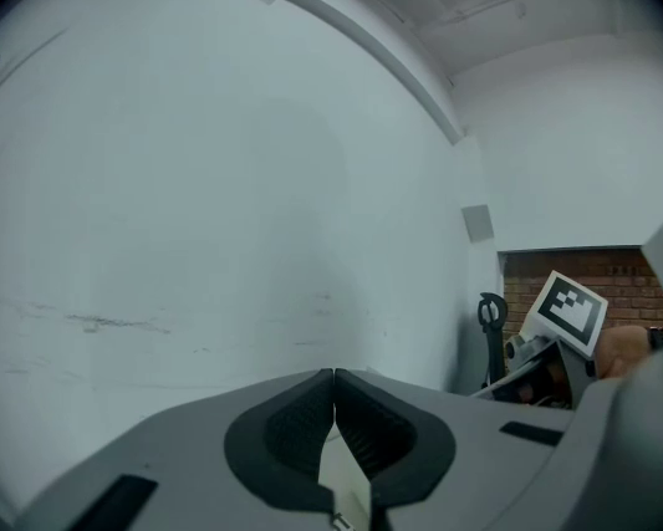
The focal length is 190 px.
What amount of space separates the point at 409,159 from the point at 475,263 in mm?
770

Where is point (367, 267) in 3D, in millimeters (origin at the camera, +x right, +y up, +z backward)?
(89, -6, -459)

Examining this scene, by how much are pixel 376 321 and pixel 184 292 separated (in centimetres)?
42.0

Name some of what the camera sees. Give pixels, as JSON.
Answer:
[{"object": "thin cream sheet", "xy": [345, 478]}]

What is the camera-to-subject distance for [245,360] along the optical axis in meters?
0.27

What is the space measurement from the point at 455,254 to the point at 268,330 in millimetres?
932

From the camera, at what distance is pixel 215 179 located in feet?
0.88

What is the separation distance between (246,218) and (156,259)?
155 mm

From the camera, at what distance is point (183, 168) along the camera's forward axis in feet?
0.78

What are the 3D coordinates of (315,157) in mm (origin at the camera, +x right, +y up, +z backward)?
(-36, 243, -390)

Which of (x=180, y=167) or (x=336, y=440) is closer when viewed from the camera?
(x=180, y=167)

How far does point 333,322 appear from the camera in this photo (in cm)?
38.7

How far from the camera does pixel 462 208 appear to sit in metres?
0.95

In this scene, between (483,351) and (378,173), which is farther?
(483,351)

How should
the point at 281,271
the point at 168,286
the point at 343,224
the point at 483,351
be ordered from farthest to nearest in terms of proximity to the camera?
1. the point at 483,351
2. the point at 343,224
3. the point at 281,271
4. the point at 168,286

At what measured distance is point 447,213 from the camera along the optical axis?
0.82 metres

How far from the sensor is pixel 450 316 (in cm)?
78.5

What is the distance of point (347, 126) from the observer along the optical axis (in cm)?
45.9
